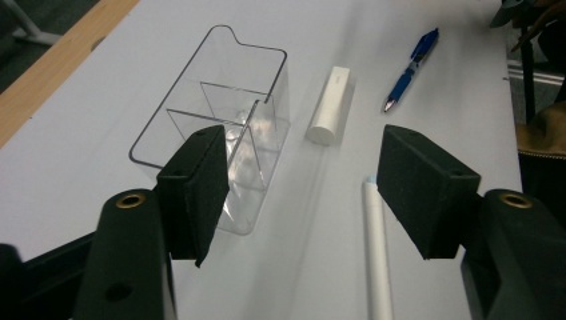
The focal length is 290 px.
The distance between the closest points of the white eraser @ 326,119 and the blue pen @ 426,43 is 0.042 m.
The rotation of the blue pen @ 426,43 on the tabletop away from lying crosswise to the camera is 56°.
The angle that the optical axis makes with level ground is 59°.
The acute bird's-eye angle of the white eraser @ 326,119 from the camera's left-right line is 68°.
